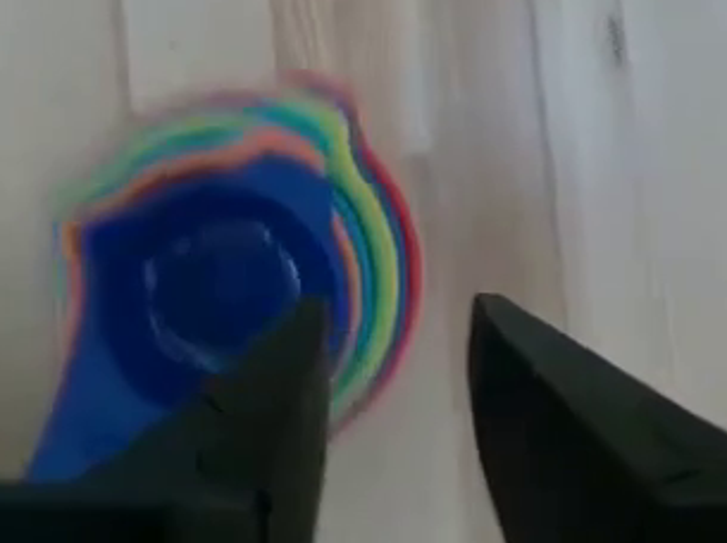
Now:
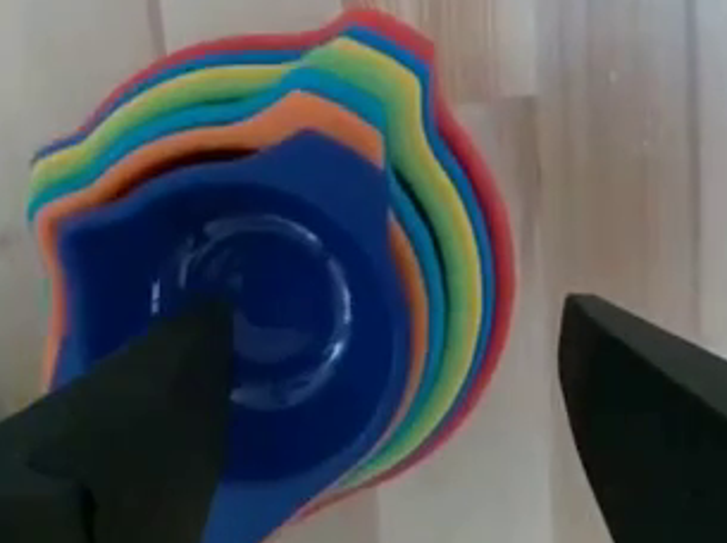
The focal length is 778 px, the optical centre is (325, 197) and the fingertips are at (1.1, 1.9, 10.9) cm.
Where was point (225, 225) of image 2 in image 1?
[207, 226]
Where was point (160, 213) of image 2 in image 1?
[161, 216]
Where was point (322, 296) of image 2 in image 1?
[278, 282]
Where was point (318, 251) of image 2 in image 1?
[271, 245]
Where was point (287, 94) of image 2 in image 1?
[255, 128]
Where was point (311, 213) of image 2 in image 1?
[275, 209]
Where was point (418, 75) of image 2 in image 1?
[346, 117]
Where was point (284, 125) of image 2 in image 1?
[254, 149]
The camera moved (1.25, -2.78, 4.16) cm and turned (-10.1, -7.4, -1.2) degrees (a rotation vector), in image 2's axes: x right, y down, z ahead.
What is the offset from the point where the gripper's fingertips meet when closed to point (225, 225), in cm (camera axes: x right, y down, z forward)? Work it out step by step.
Match in image 1: (207, 226)
Lens distortion: small
Without the rotation = (207, 226) rotated by (10.1, 7.4, 1.2) degrees = (309, 87)
Parallax in y = 87 − 225 = -138 px
Pixels from centre = 87 − 197 = -110 px
Depth = (focal length × move down − pixels from centre × move ahead) ÷ parallax = (778 × (-2.78) − (-110) × 4.16) ÷ (-138) = (-2162.84 − (-457.6)) ÷ (-138) = -1705.24 ÷ (-138) = 12.4 cm
Right of the camera = (x − centre x) × depth ÷ focal length = (225 − 325) × 12.4 ÷ 778 = -1.6 cm
Down from the camera = (y − centre y) × depth ÷ focal length = (225 − 197) × 12.4 ÷ 778 = 0.4 cm
Offset = (right, down, depth) − fingertips = (-1.6, 0.4, 12.4) − (1.1, 1.9, 10.9) = (-2.7, -1.5, 1.5) cm
Would the fingertips close on that exact spot? no
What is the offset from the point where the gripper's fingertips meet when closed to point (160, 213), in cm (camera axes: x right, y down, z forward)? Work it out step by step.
Match in image 1: (161, 216)
Lens distortion: small
Without the rotation = (161, 216) rotated by (10.1, 7.4, 1.2) degrees = (264, 76)
Parallax in y = 76 − 213 = -137 px
Pixels from centre = 76 − 197 = -121 px
Depth = (focal length × move down − pixels from centre × move ahead) ÷ parallax = (778 × (-2.78) − (-121) × 4.16) ÷ (-137) = (-2162.84 − (-503.36)) ÷ (-137) = -1659.48 ÷ (-137) = 12.1 cm
Right of the camera = (x − centre x) × depth ÷ focal length = (160 − 325) × 12.1 ÷ 778 = -2.6 cm
Down from the camera = (y − centre y) × depth ÷ focal length = (213 − 197) × 12.1 ÷ 778 = 0.2 cm
Offset = (right, down, depth) − fingertips = (-2.6, 0.2, 12.1) − (1.1, 1.9, 10.9) = (-3.7, -1.7, 1.2) cm
Would the fingertips close on that exact spot? no
